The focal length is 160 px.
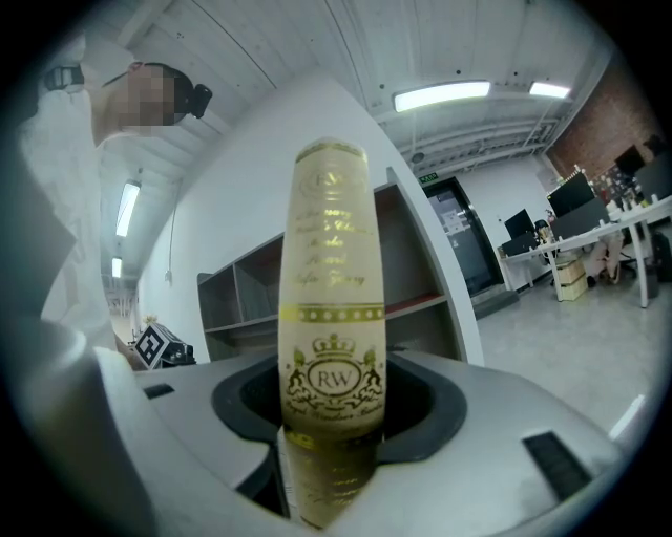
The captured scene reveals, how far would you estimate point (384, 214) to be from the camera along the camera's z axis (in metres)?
0.463

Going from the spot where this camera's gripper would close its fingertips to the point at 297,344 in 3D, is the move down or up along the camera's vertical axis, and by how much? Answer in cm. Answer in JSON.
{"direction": "up", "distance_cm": 1.9}

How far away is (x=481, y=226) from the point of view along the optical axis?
91.37 inches

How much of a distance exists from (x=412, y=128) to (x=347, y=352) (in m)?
2.488

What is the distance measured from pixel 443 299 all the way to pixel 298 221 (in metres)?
0.321

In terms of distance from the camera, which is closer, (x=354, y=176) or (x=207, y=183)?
(x=354, y=176)

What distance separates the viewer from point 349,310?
6.5 cm

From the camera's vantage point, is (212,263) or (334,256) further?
(212,263)

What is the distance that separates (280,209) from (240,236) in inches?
10.46

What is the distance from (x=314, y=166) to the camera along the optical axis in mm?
81

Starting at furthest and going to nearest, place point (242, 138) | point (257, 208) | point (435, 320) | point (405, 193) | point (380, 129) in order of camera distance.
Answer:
point (242, 138)
point (257, 208)
point (380, 129)
point (435, 320)
point (405, 193)

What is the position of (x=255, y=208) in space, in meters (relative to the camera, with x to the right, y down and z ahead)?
(-0.392, -0.277, 0.689)

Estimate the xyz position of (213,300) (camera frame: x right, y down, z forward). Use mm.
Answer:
(-592, 168, 637)

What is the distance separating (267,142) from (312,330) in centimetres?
110.5

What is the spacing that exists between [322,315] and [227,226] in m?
0.957

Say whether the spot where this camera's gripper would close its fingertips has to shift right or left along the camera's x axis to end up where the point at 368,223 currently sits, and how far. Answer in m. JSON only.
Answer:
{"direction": "right", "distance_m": 0.023}

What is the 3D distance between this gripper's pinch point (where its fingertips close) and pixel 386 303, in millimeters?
366

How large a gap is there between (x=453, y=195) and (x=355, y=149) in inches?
141.89

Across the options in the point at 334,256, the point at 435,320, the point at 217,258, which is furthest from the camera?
the point at 217,258

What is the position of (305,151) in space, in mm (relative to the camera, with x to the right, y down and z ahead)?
(-21, -75, 90)

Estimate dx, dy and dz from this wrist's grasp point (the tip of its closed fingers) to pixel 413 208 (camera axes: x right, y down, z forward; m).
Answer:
(0.174, -0.179, 0.210)

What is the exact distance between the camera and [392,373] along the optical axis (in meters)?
0.072

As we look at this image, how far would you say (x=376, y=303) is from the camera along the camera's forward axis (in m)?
0.071

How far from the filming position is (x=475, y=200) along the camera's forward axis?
7.752ft

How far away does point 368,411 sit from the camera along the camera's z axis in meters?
0.063

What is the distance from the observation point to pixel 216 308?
0.638 metres

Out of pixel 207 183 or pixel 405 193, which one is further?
pixel 207 183
